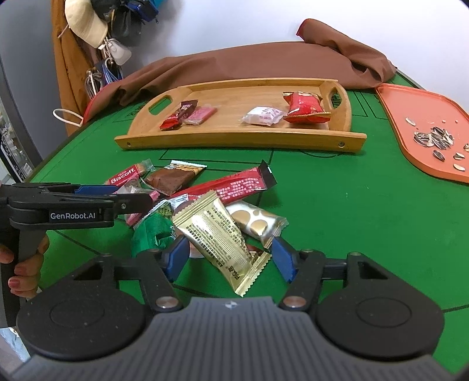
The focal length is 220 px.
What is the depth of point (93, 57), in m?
0.794
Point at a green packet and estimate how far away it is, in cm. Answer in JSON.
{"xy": [154, 232], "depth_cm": 16.7}
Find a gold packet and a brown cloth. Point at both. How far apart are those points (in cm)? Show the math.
Gold packet: at (205, 222), depth ~ 13.8 cm
Brown cloth: at (328, 54), depth ~ 45.8 cm
Difference across the image ~ 45.7 cm
Depth difference = 45.8 - 13.8 = 32.0 cm
Straight-line distance = sqrt(difference across the image**2 + depth difference**2) = sqrt(45.7**2 + 32.0**2) = 55.8 cm
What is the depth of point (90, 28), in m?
0.558
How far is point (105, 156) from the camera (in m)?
0.353
